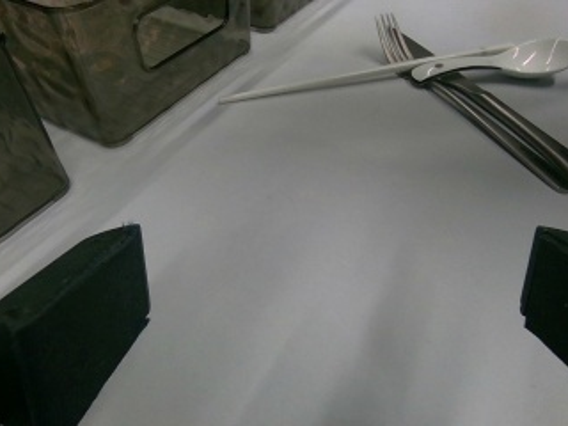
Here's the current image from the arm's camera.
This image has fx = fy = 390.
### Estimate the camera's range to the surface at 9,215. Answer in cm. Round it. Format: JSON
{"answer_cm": 18}

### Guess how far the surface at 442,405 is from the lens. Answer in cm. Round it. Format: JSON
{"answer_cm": 14}

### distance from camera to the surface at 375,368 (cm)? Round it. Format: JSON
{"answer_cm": 15}

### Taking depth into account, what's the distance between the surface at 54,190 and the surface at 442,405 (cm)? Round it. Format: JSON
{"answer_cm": 20}

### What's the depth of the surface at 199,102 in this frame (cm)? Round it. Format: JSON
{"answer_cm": 26}

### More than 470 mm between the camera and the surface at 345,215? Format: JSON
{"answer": false}

